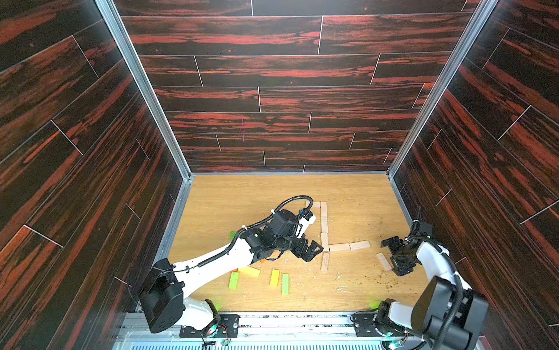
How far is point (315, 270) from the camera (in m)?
0.875
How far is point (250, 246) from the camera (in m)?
0.542
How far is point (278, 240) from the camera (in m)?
0.619
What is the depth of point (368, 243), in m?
0.936
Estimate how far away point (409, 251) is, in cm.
68.6
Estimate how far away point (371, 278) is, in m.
0.858
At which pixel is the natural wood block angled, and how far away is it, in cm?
(360, 244), 95.7 cm
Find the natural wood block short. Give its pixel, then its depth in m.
(334, 247), 0.910 m
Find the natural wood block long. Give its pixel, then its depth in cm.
(323, 204), 106.6 cm
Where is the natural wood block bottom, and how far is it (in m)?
(325, 262), 0.883 m
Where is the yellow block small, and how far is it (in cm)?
(274, 282), 83.7 cm
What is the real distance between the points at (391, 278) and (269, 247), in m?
0.593
